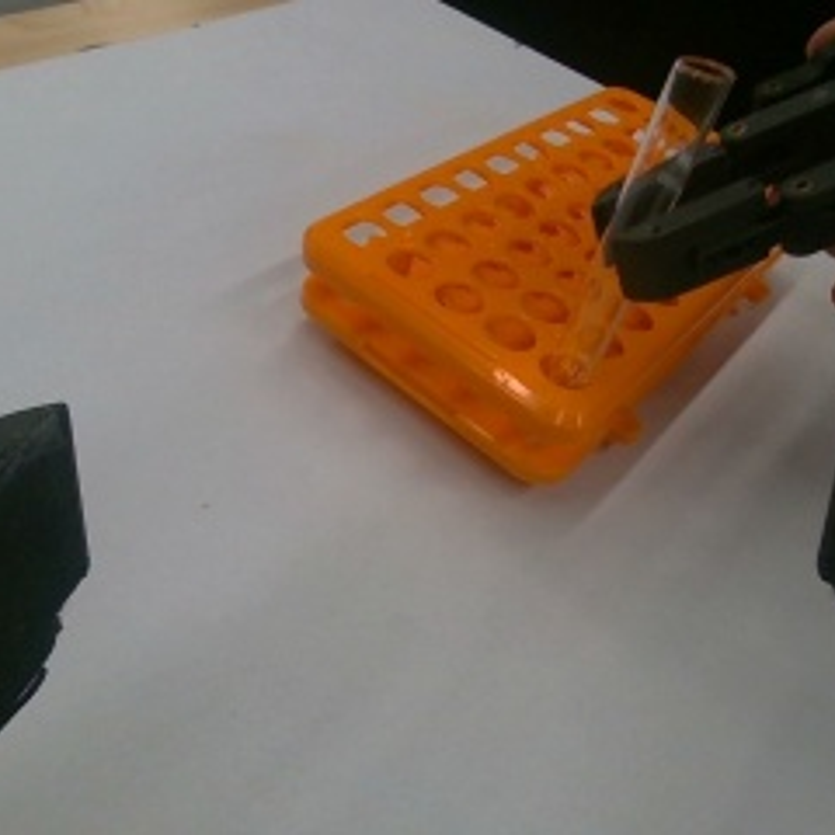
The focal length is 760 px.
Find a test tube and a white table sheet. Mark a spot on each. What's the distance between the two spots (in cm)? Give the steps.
Test tube: pixel (697, 85), depth ≈ 18.8 cm
White table sheet: pixel (394, 645), depth ≈ 22.6 cm
Gap in the image plane ≈ 16.9 cm
Depth gap = 22.6 − 18.8 = 3.8 cm
Distance = √(gap in the image plane² + depth gap²) = √(16.9² + 3.8²) = 17.3 cm
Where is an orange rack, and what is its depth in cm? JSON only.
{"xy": [447, 287], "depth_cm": 26.8}
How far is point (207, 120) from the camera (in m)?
0.406
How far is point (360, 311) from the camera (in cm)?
28.2
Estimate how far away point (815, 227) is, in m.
0.192
